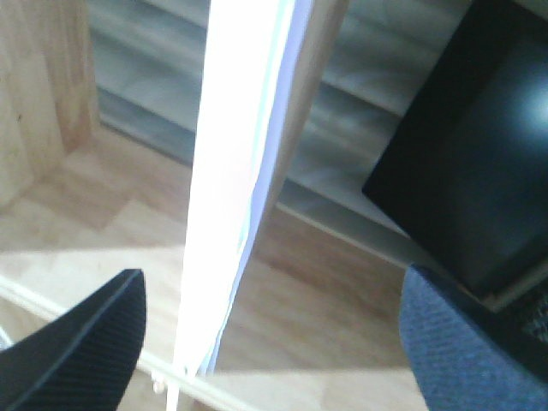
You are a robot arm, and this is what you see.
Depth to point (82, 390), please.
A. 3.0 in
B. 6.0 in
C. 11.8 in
A
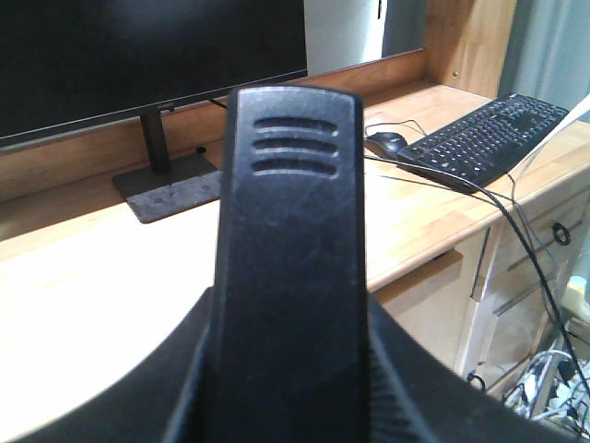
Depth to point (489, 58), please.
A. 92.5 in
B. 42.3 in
B
